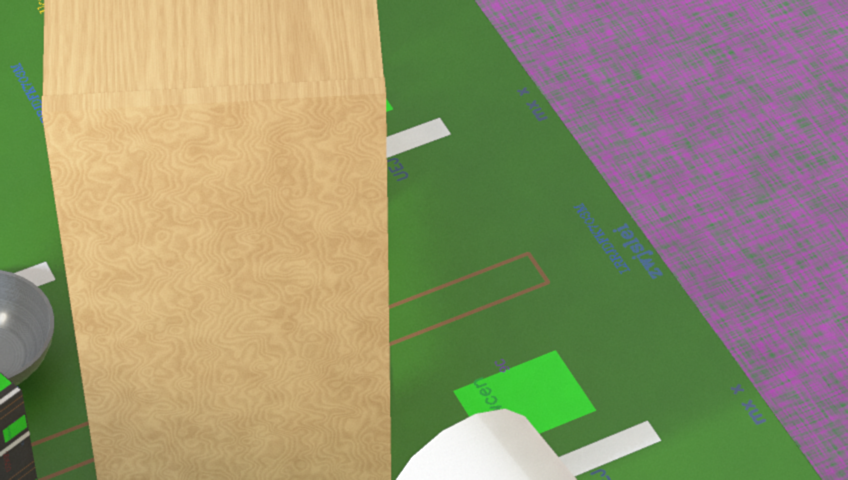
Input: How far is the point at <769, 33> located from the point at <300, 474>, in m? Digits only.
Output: 1.75
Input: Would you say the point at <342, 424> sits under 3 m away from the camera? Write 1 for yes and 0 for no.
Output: 1
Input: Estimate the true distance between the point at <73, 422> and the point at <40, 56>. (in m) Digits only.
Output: 0.40
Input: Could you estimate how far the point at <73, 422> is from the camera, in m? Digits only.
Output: 2.18
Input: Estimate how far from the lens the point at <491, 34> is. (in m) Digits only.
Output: 2.45
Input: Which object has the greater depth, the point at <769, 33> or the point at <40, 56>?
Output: point at <769, 33>
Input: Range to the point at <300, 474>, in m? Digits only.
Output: 1.99
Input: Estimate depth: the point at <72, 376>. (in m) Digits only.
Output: 2.20
